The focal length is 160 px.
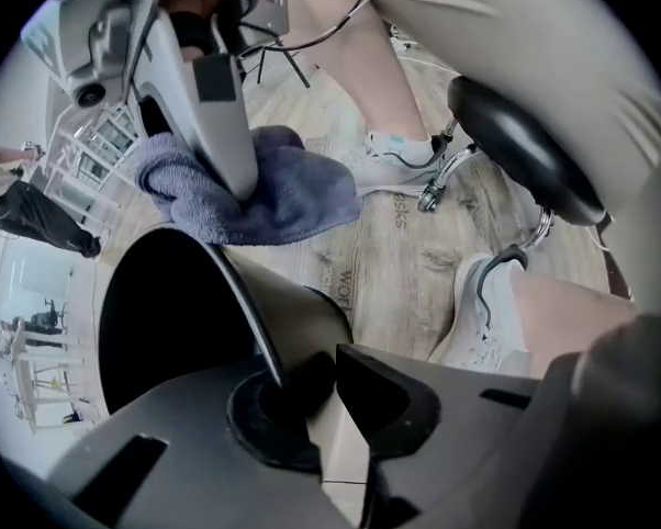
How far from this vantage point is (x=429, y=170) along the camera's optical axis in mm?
256

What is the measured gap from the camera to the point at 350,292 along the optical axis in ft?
0.98

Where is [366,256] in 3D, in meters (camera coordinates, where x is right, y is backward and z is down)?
(0.069, -0.313, -0.016)

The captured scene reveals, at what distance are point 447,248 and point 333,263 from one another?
232 millimetres

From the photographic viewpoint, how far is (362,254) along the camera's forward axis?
1.035ft

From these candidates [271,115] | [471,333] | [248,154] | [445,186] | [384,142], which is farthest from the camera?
[271,115]

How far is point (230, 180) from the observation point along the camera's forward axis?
0.227 ft

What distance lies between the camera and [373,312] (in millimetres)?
283

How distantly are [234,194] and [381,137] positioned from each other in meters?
0.28

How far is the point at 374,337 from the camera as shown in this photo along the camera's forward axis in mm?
271

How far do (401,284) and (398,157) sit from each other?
22.4 cm

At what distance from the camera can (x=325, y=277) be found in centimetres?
31.5

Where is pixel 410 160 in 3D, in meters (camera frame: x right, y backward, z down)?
(0.138, -0.244, -0.180)

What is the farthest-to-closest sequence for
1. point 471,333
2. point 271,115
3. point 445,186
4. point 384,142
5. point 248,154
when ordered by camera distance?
point 271,115, point 445,186, point 384,142, point 471,333, point 248,154

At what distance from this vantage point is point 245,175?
0.08m

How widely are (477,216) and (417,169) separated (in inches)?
7.47

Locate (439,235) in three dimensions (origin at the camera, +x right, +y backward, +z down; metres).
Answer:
(0.222, -0.300, -0.059)

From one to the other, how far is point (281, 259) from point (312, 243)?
0.07m

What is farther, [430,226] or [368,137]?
[430,226]

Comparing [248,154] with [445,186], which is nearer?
[248,154]

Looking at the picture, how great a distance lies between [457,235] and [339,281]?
263 mm

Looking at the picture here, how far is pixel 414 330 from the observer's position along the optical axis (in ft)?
0.86

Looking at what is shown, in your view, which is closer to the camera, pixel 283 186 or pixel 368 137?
pixel 283 186
